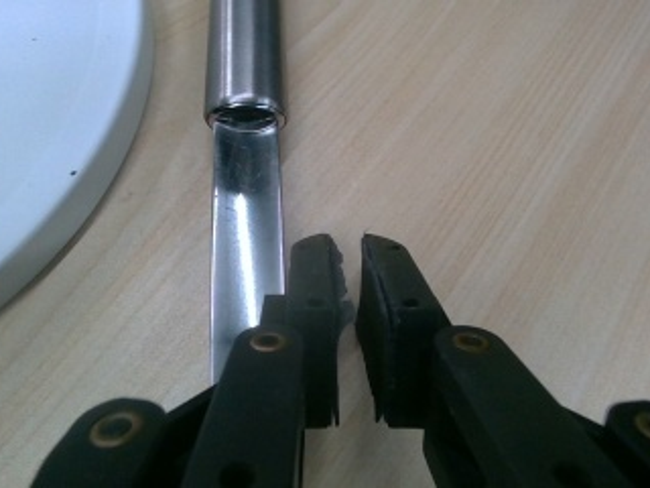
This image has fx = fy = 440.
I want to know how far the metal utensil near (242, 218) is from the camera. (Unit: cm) 10.2 cm
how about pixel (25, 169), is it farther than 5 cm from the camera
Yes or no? yes
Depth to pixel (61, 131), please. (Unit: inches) 4.2 in
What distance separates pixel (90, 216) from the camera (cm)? 11.2 cm
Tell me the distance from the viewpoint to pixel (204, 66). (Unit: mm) 132 mm
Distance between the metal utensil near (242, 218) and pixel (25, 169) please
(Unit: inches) 2.1 in
